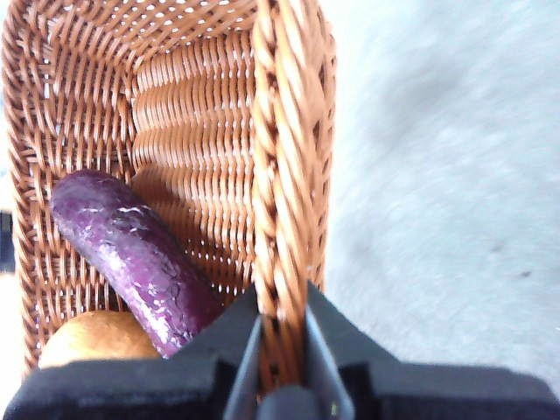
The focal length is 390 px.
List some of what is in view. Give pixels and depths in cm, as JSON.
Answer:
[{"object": "brown-orange potato", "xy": [97, 336], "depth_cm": 19.4}, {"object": "purple eggplant", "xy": [132, 254], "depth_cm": 17.6}]

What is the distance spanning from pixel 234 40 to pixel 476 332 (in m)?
0.25

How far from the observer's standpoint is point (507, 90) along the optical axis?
0.30 m

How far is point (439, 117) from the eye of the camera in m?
0.33

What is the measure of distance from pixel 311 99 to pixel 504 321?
0.24 meters

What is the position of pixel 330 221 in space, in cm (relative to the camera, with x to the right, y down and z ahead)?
(4.0, 1.2, 36.0)

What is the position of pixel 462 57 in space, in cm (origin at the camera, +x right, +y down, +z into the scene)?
(14.4, -12.5, 32.6)

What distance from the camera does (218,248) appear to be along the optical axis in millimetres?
197

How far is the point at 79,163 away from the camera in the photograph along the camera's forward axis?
229 mm

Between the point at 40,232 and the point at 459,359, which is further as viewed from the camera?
the point at 459,359

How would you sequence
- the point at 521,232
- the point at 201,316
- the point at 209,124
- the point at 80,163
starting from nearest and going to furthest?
the point at 201,316
the point at 209,124
the point at 80,163
the point at 521,232

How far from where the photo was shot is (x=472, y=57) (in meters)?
0.32

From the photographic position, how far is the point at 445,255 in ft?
0.99

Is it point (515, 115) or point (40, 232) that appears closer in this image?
point (40, 232)

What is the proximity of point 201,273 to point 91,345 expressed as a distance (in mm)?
63

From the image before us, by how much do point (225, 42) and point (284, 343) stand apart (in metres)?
0.15

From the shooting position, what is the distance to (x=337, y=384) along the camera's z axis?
0.240 ft

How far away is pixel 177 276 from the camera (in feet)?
0.58
